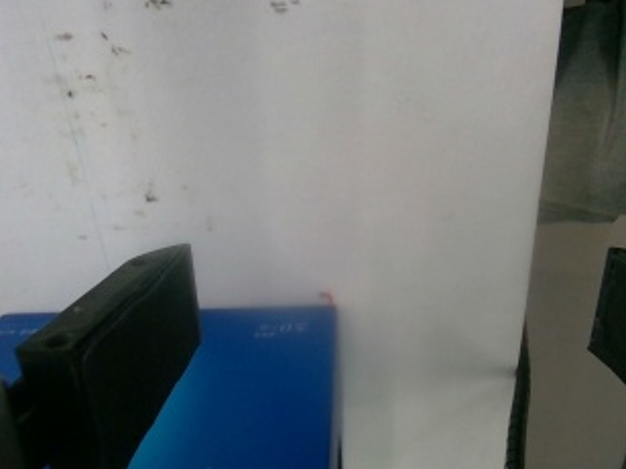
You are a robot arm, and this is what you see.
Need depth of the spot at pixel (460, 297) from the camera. Looks like 31.2 cm.
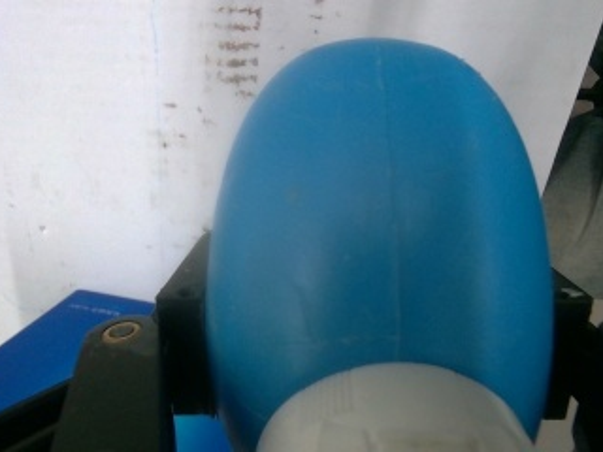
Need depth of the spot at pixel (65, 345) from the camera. Looks like 32.1 cm.
